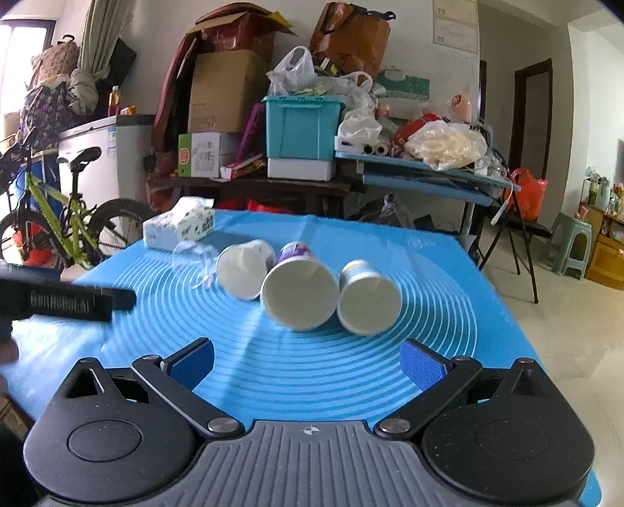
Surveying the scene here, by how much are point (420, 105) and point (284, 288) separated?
131.3cm

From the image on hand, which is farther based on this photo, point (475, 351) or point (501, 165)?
point (501, 165)

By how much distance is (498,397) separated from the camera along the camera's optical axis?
60 mm

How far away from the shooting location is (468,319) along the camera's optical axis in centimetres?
33.2

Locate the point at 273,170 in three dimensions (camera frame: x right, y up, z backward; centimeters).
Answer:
(-15.4, 42.5, -113.5)

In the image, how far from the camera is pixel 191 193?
4.234ft

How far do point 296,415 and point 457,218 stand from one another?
1.54 metres

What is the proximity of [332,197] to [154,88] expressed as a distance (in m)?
1.35

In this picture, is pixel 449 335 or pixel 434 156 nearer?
pixel 449 335

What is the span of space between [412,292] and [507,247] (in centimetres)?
206.7

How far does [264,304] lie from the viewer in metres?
0.29

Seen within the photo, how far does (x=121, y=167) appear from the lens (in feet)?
3.71

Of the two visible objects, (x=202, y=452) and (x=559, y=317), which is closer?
(x=202, y=452)

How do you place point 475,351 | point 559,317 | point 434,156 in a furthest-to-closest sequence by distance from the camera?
1. point 559,317
2. point 434,156
3. point 475,351

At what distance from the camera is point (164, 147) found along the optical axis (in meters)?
1.20

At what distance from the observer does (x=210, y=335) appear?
0.28 m

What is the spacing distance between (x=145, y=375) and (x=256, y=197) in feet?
4.02

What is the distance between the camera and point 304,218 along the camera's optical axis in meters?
0.68

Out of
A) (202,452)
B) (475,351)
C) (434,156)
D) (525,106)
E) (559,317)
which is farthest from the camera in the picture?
(525,106)

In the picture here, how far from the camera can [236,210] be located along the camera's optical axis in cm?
129.8

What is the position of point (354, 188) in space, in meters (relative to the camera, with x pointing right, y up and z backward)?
(0.172, 0.343, -1.128)

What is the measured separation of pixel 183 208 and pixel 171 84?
1.03 meters

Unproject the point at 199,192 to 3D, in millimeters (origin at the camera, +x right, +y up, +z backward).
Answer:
(-549, 405, -1324)
